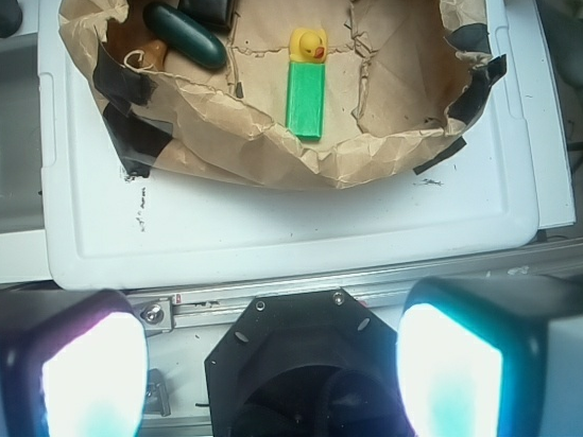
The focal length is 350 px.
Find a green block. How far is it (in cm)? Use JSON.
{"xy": [305, 76], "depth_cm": 28.2}
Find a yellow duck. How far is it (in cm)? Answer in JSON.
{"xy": [307, 44], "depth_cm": 27.4}
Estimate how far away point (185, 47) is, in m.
0.277
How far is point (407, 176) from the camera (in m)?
0.285
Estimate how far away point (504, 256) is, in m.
0.278
